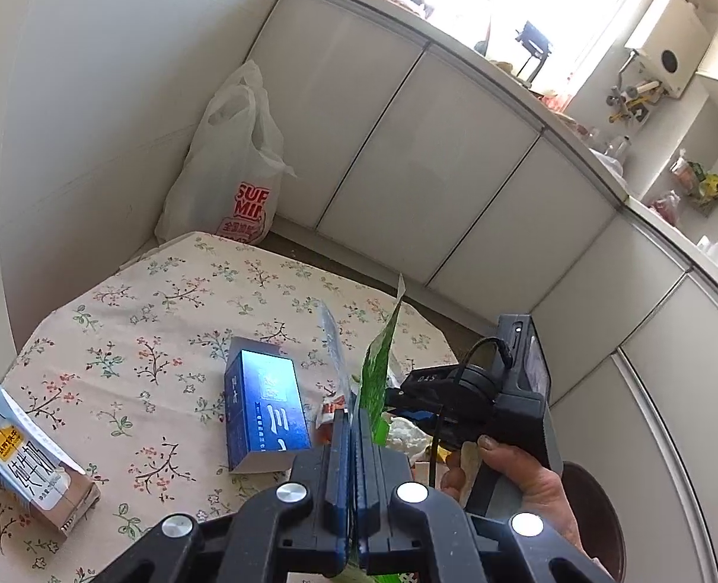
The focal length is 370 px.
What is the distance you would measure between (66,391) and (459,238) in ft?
3.479

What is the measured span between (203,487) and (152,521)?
0.054m

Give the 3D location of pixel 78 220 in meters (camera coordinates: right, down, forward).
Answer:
(-0.433, -0.125, 0.440)

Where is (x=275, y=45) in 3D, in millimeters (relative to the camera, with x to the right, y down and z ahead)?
(-207, -648, 776)

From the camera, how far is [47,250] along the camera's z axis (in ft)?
1.247

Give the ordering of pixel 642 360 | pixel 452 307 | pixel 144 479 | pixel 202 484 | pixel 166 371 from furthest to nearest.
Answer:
1. pixel 452 307
2. pixel 642 360
3. pixel 166 371
4. pixel 202 484
5. pixel 144 479

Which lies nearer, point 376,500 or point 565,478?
point 376,500

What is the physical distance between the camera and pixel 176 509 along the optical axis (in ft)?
0.720

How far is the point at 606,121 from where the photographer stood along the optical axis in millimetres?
1291

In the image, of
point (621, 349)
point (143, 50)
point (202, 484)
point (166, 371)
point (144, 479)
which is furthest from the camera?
point (621, 349)

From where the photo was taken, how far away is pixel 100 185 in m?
0.467

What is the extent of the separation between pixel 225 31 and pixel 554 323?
1.252 m

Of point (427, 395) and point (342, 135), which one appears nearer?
point (427, 395)

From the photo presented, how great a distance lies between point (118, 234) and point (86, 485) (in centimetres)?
58.9

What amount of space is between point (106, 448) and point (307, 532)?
0.849 ft

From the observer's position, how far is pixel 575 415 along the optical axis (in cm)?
86.2

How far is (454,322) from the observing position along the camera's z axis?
1.287 meters

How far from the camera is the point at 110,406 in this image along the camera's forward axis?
0.825ft

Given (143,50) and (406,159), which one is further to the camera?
(406,159)

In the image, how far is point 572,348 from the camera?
989 mm

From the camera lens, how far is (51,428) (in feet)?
0.664

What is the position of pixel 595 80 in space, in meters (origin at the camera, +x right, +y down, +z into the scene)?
(1.066, -0.996, 1.199)

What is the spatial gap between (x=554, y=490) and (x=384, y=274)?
102.0 centimetres
